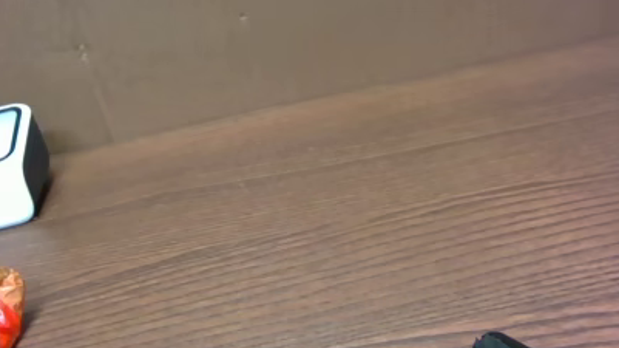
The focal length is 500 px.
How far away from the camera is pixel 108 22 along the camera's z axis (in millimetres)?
550

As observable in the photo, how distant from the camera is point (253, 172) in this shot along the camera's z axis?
501 mm

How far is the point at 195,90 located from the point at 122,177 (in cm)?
14.7

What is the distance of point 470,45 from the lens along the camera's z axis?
0.645 meters

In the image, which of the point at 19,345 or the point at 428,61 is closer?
the point at 19,345

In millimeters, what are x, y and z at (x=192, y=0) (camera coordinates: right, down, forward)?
(-134, -198, 557)

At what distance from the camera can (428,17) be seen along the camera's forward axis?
0.619 m

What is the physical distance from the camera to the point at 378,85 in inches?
25.35

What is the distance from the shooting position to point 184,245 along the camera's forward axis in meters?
0.410

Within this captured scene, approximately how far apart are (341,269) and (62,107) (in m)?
0.427

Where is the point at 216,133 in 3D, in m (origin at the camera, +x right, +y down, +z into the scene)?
(-0.112, -0.048, 0.591)

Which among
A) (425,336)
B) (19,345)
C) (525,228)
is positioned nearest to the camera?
(425,336)

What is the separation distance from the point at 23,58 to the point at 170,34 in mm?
179

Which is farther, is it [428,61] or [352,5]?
[428,61]

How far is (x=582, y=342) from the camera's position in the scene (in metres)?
0.295

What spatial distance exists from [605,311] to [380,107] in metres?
0.329

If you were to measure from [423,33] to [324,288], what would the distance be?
1.283ft

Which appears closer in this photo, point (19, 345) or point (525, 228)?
point (19, 345)

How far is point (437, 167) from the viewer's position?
46.3cm

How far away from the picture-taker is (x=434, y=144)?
1.636ft

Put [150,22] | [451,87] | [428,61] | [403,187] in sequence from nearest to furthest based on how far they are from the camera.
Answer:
[403,187] → [150,22] → [451,87] → [428,61]

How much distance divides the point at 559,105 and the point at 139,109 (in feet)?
1.518

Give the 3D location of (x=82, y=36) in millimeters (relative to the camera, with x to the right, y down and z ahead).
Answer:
(-265, -162, 552)
